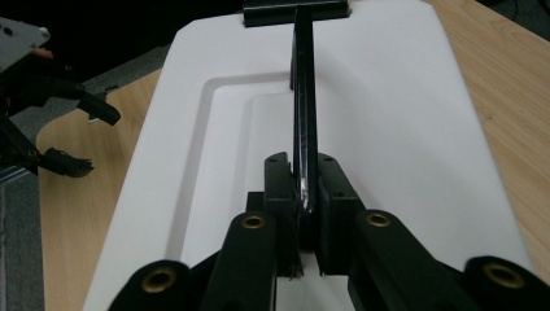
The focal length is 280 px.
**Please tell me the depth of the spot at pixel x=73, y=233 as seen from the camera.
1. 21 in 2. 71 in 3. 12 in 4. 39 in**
3

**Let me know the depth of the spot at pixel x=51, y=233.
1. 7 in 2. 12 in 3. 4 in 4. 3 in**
2

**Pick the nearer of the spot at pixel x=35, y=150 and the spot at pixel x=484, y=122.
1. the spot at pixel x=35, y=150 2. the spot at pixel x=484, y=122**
1

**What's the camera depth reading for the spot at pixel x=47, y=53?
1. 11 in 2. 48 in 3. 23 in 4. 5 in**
1

